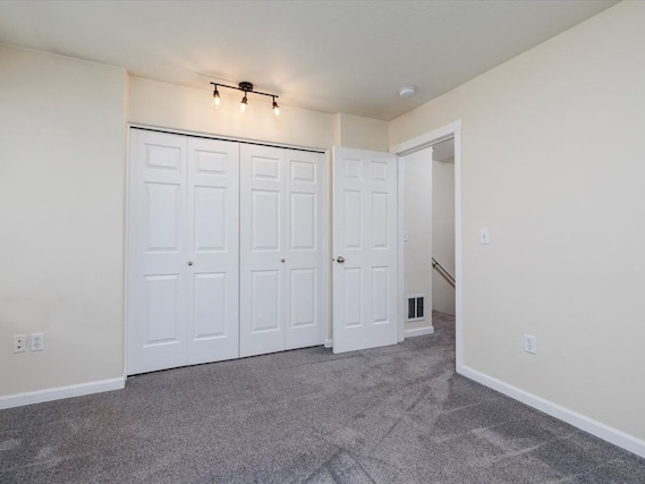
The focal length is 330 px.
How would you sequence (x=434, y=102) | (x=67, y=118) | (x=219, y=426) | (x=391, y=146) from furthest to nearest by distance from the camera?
1. (x=391, y=146)
2. (x=434, y=102)
3. (x=67, y=118)
4. (x=219, y=426)

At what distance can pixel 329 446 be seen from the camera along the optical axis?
179 centimetres

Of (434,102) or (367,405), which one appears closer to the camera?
(367,405)

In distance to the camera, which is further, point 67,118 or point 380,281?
point 380,281

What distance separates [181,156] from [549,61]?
9.35 ft

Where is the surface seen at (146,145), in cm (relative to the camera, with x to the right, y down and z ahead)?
(-150, -82, 274)

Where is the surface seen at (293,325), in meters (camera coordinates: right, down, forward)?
(-0.31, 0.86, 3.34)

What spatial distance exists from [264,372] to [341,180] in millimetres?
1951

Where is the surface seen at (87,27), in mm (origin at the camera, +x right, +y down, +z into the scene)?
(-1490, -1359, 2025)

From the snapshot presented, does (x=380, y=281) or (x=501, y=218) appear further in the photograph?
(x=380, y=281)

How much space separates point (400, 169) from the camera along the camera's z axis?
3705 mm

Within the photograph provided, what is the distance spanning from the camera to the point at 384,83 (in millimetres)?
2799

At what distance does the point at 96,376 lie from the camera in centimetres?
239

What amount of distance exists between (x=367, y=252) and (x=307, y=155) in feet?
3.90

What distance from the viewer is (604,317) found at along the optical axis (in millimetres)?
1956

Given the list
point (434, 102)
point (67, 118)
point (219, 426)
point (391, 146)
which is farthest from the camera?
point (391, 146)

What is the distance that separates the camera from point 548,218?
7.35 feet

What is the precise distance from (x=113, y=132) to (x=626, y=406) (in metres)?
3.74

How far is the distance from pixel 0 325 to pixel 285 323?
2.15 m

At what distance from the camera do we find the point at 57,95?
229cm

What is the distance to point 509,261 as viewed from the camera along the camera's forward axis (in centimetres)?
248

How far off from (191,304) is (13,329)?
1.19 m

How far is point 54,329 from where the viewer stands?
2271 mm
